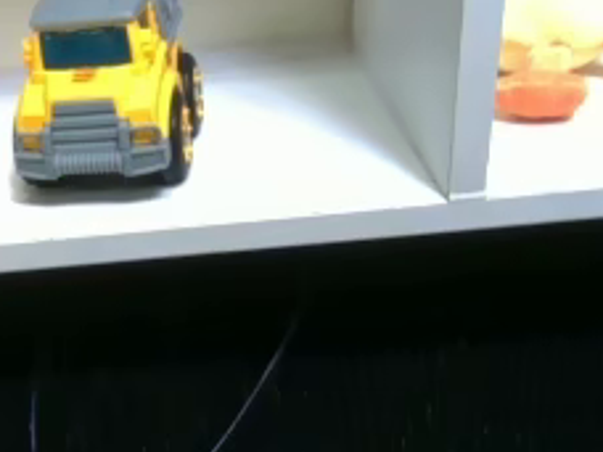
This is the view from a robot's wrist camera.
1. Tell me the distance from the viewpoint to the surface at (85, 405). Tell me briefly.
34.8 centimetres, roughly.
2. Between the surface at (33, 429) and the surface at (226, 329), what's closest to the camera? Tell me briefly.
The surface at (33, 429), it seems.
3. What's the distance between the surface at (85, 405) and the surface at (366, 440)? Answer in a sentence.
That's roughly 11.6 centimetres.
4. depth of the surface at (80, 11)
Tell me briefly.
Looks like 28.9 centimetres.
